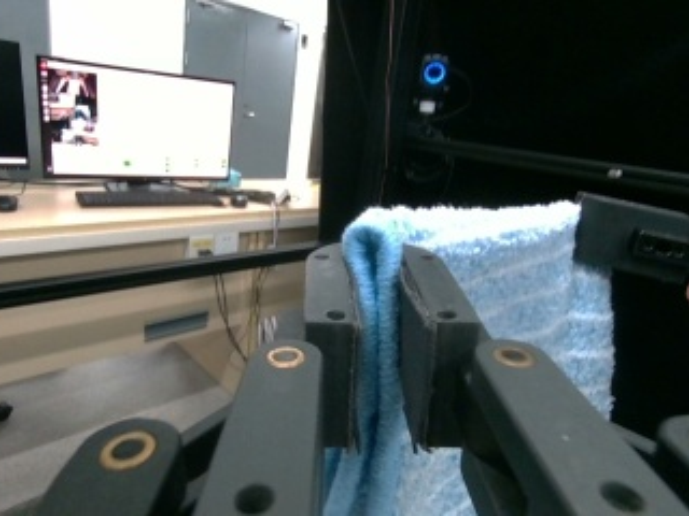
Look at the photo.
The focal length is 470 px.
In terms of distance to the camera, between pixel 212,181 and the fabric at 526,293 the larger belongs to pixel 212,181.
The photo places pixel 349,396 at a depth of 8 centimetres.
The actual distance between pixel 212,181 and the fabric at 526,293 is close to 170 centimetres.
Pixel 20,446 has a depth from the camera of 136 centimetres.
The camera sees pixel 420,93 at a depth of 136 centimetres.
